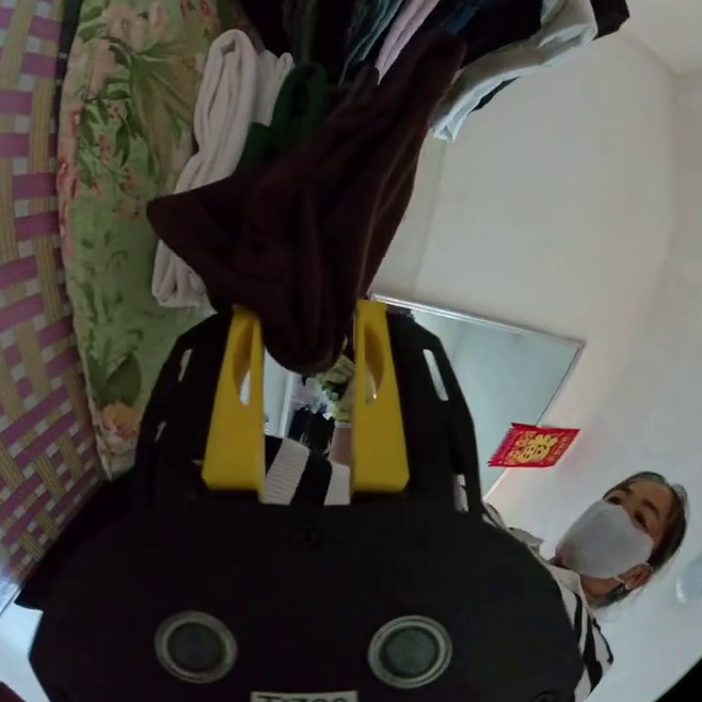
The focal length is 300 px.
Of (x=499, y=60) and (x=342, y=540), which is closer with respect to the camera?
(x=342, y=540)

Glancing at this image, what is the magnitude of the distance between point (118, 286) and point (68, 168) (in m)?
0.10

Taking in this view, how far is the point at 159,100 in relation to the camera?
14.7 centimetres

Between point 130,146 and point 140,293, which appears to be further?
point 140,293

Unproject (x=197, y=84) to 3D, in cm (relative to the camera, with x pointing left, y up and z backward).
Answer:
(13.2, 23.0, -17.2)

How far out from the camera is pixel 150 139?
158mm

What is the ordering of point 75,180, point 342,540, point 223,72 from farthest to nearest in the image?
point 223,72 → point 75,180 → point 342,540

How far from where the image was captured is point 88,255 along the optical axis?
15.9cm

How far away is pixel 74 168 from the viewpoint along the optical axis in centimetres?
12.1

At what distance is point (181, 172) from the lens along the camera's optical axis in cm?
20.1

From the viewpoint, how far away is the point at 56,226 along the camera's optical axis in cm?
13.9

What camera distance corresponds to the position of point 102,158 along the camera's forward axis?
0.438ft

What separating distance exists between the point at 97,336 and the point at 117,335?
1.9 cm

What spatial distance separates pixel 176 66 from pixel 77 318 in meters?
0.23

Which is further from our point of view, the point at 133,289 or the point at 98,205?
the point at 133,289

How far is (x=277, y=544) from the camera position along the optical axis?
0.05m

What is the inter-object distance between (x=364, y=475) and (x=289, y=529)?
23mm

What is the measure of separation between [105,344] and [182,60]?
252 mm

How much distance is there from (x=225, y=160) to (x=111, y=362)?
0.664ft

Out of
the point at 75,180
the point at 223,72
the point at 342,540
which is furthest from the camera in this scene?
the point at 223,72

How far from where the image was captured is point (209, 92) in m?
0.18

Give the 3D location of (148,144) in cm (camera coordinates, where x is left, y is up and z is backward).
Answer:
(15.3, 15.2, -15.8)

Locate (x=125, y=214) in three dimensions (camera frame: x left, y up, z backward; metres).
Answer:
(0.170, 0.097, -0.169)
